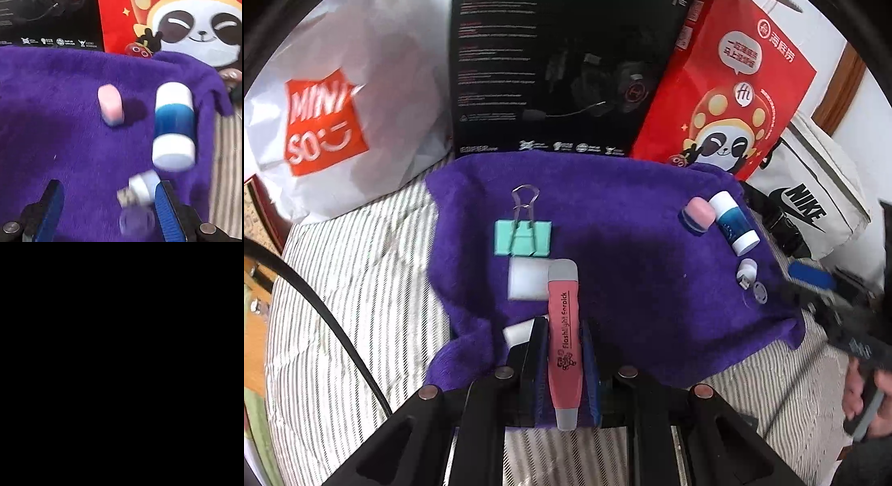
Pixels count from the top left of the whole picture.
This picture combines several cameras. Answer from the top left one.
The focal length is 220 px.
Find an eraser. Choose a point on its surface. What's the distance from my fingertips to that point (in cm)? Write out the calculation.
Where the fingertips would meet: pixel (111, 189), depth ≈ 12.9 cm
Eraser: pixel (111, 104), depth ≈ 19.4 cm
Forward = object depth - fingertip depth = 19.4 - 12.9 = 6.5 cm
Right of the fingertips ≈ 0.0 cm
Down from the fingertips ≈ -5.9 cm
Distance = √(forward² + right² + down²) = √(6.5² + 0.0² + (-5.9)²) = 8.8 cm
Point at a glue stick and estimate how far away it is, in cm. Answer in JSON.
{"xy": [174, 127], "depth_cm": 17.3}
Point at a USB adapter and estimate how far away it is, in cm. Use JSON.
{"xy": [139, 188], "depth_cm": 16.0}
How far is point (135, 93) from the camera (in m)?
0.237
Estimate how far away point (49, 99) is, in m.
0.246
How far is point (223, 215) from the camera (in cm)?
16.3
